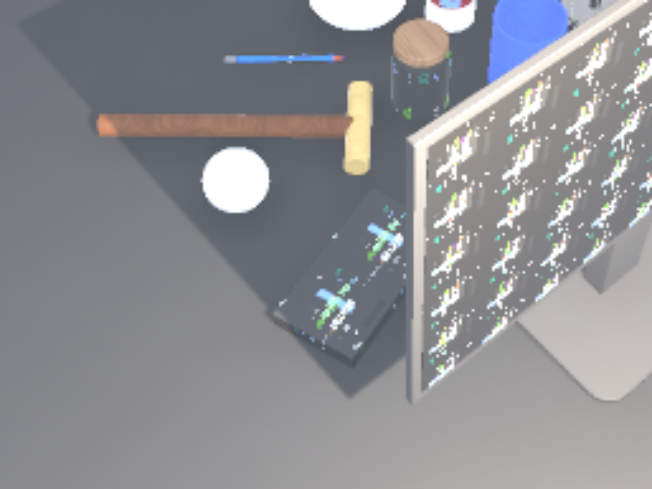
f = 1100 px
Need the camera-distance difference: the hammer at (260, 125) minus the monitor at (640, 133). Measure in cm.

38.7

From the camera, how far is the spot at (348, 282) (cm)?

110.1

distance the monitor at (640, 133) and the hammer at (260, 125)
Measure in cm.

49.8

